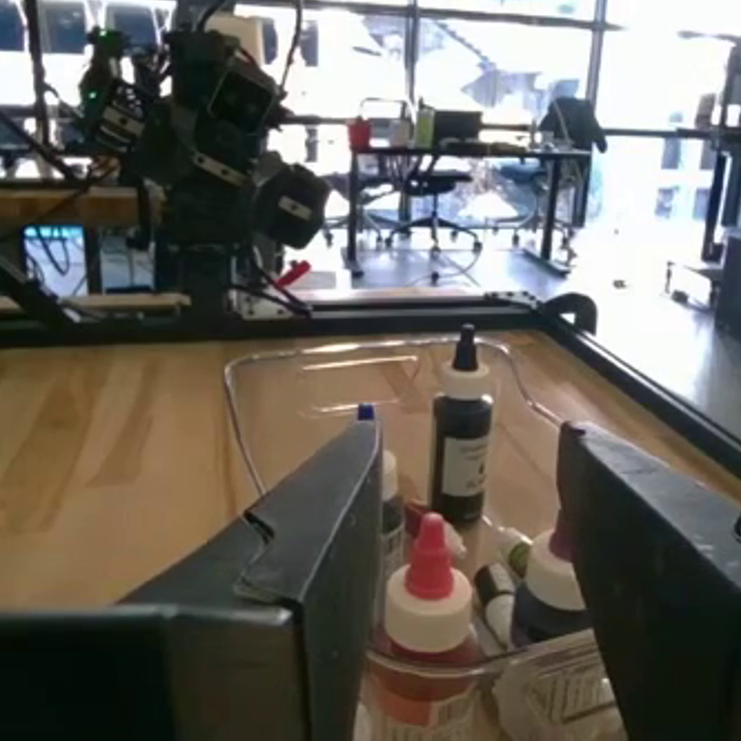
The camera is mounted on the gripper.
(1) how wide the dark bottle seen at (461, 415) is? A rough figure will do.
Solution: approx. 3cm
(2) what length is the dark bottle seen at (461, 415)
A rough figure will do.
Solution: approx. 12cm
(3) Give the depth of the white cap seen at (550, 581) relative to the camera. A rough figure will do.
Solution: approx. 24cm
(4) How far would I have to move to get from the white cap seen at (550, 581) to the dark bottle seen at (461, 415) in a straight line? A rough figure will do.
Solution: approx. 17cm
(5) Estimate depth: the dark bottle seen at (461, 415). A rough figure will do.
Solution: approx. 41cm
